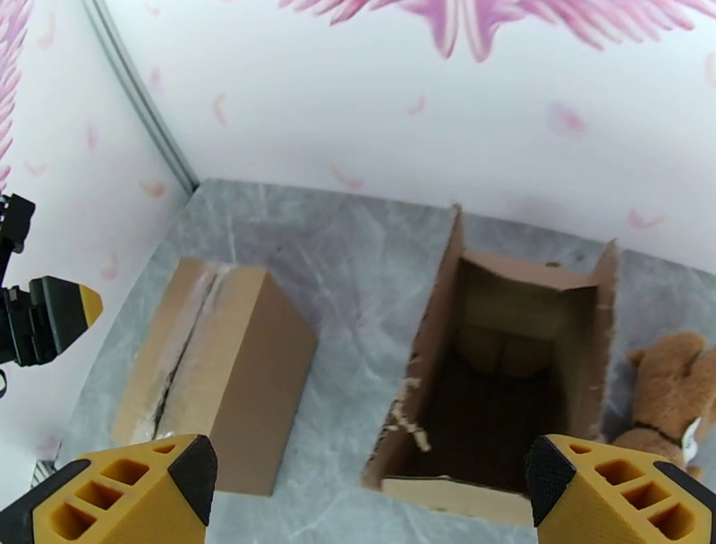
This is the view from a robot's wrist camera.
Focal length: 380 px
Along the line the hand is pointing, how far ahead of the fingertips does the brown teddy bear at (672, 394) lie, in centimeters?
Approx. 13.2 cm
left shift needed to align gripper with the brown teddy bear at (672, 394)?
No
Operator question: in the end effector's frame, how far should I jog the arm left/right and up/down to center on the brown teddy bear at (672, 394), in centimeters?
Right by 32.0 cm, down by 15.8 cm
